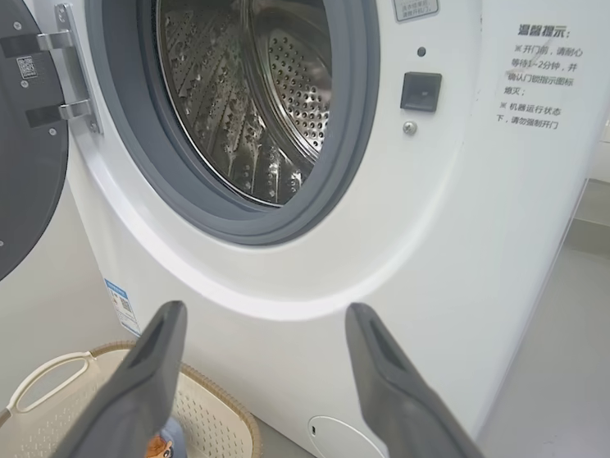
Between the point at (524, 51) and the drum @ (255, 77), the more distant from the lens is the drum @ (255, 77).
Looking at the point at (148, 249) and the point at (530, 356), the one further back is the point at (530, 356).
The drum @ (255, 77) and the point at (530, 356) sit about 25.3 in from each other.
